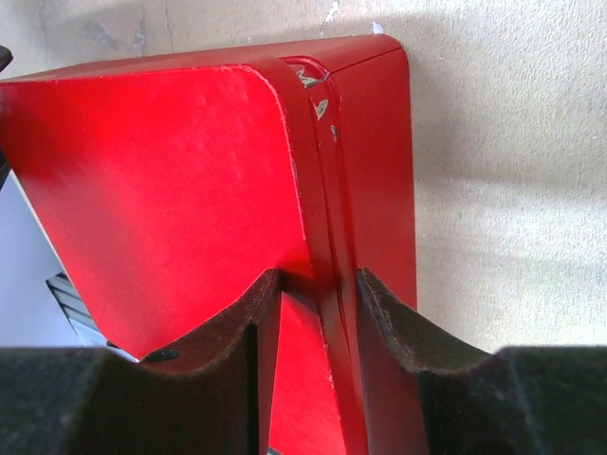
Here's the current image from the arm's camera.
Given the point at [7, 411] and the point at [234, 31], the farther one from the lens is the point at [234, 31].
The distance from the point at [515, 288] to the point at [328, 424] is 10.1 centimetres.
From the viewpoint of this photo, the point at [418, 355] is 7.1 centimetres away.
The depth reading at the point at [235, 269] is 16.2 centimetres.
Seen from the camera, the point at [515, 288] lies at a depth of 17.8 centimetres.
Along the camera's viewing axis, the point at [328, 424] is 17.1 centimetres out.
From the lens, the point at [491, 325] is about 19.4 centimetres away.
